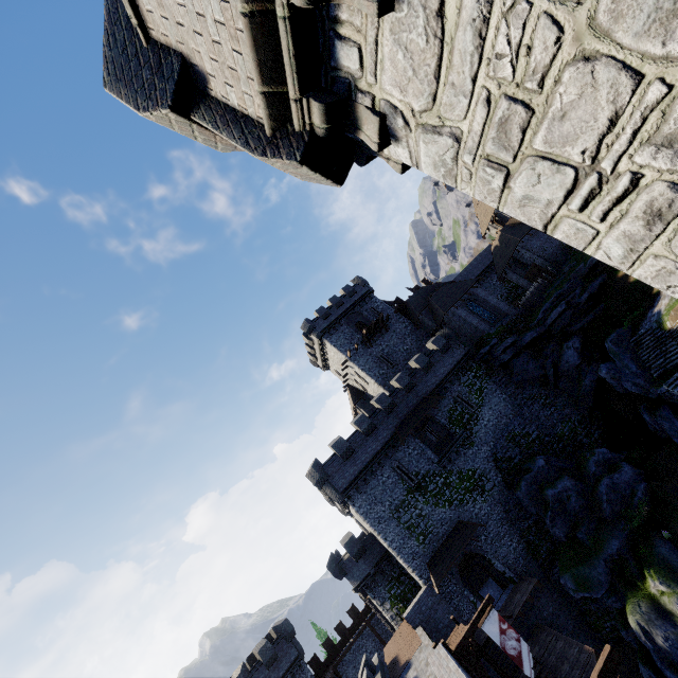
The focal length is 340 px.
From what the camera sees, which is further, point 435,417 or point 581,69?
point 435,417

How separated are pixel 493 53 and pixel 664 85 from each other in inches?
38.0

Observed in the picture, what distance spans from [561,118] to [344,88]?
1947mm

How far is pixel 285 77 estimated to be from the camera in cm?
326

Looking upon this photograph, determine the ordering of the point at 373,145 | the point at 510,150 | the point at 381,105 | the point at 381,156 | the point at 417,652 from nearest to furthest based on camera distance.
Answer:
the point at 510,150 < the point at 381,105 < the point at 373,145 < the point at 381,156 < the point at 417,652

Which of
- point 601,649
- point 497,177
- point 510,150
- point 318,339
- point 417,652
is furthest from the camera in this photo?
point 318,339

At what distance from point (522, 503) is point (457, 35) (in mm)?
32574

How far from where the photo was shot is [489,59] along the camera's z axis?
2.21 m

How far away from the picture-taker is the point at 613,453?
26.8 m

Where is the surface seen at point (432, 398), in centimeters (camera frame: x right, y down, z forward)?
(911, 582, 3294)

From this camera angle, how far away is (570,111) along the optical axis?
81.9 inches

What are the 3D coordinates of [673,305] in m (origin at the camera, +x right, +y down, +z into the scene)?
(23.86, -2.38, 24.20)

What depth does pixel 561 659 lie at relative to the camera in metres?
20.3

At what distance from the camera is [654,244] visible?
222 cm

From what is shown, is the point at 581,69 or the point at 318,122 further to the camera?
the point at 318,122

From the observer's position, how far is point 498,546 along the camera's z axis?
27422 mm

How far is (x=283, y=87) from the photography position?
3336 mm

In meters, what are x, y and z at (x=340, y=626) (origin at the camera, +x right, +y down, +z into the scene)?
(0.18, 31.95, 37.66)

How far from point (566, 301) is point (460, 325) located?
1024 cm

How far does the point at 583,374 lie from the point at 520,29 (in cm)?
3637

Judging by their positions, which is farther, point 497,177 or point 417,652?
point 417,652

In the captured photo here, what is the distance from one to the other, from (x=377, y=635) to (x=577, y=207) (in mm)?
47141

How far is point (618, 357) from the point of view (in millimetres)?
27219
